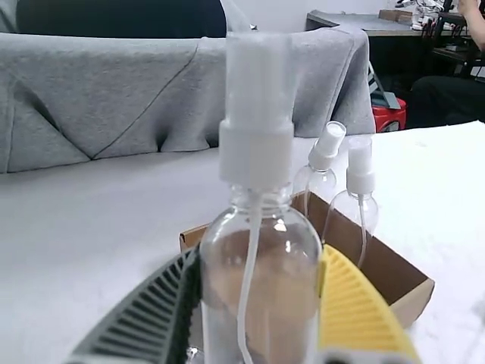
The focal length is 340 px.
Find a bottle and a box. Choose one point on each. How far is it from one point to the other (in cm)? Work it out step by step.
Bottle: pixel (356, 204), depth: about 27.8 cm
Box: pixel (384, 265), depth: about 30.4 cm
Offset across the image: about 6.5 cm
Depth offset = 30.4 - 27.8 = 2.6 cm
Distance = sqrt(offset across the image^2 + depth offset^2) = sqrt(6.5^2 + 2.6^2) = 7.0 cm
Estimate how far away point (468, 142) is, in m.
0.591
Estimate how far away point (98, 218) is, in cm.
40.3
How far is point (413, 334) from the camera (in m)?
0.287
